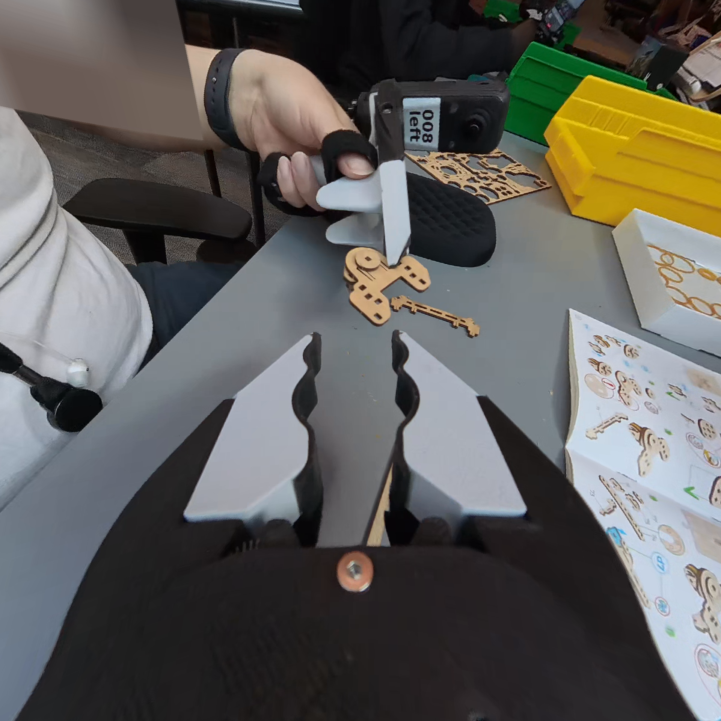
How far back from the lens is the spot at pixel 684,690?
0.139 m.
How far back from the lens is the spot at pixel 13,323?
0.195 m.
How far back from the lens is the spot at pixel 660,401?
0.231 m.
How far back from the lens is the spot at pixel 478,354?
0.236 m.
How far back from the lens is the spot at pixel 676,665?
0.144 m.
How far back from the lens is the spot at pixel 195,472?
0.071 m.
